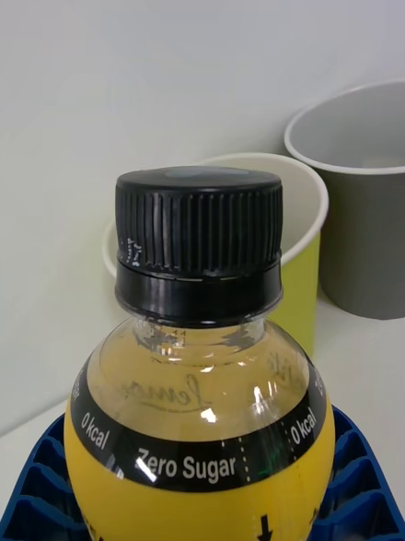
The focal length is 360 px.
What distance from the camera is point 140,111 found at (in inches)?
14.27

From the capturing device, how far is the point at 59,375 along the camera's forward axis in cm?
48.3

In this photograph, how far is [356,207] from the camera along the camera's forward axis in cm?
34.6

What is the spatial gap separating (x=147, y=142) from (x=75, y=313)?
0.221 meters

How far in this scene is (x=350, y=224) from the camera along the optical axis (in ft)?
1.211

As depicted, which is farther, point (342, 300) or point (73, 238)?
point (342, 300)

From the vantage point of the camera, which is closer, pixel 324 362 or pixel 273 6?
pixel 273 6

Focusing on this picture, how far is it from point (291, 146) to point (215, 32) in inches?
5.24

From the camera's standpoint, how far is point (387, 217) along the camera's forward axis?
0.341 meters

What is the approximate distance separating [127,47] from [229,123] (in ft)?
0.432

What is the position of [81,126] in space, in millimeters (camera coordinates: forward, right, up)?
(346, -116, 137)

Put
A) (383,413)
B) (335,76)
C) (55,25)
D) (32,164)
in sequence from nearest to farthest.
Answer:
(55,25) → (32,164) → (383,413) → (335,76)

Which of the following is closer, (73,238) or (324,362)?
(73,238)

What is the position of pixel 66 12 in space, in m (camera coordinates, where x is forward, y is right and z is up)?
(0.303, -0.113, 0.215)

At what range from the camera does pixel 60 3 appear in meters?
0.298

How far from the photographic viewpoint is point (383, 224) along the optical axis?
348 mm

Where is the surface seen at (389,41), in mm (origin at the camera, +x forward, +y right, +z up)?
(442, 229, 279)

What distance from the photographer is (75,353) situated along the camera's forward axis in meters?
0.475

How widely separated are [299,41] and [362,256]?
0.246 m

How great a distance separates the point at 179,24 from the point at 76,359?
0.406 metres

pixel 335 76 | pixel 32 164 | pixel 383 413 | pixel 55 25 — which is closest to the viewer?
pixel 55 25

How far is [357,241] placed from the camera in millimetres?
381

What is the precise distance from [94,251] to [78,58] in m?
0.191
